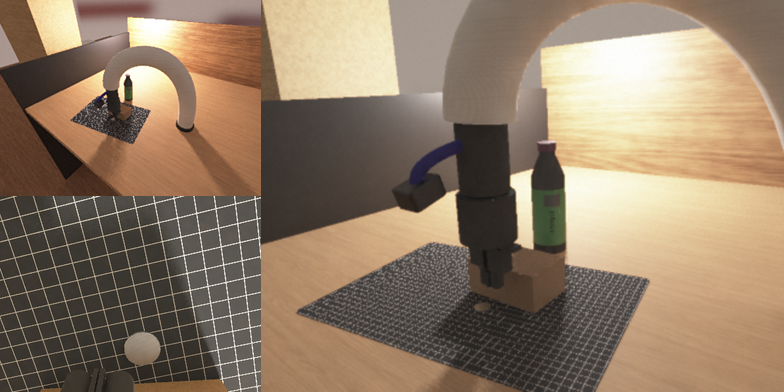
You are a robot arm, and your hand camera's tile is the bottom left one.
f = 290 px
how far between the coin at [142, 348] and the point at [161, 323]
Answer: 18mm.
Camera-to-coin at [142, 348] range?
Answer: 166mm.
Distance from the point at [254, 212] to the point at [2, 249]?
Answer: 130mm.
Depth to the point at [169, 338], please.
Answer: 167mm.
Using depth, how far is the point at [44, 315] from the point at [49, 313]?
Answer: 3mm.
How far is the point at [169, 338] away from the point at [187, 325]?
Answer: 12mm.
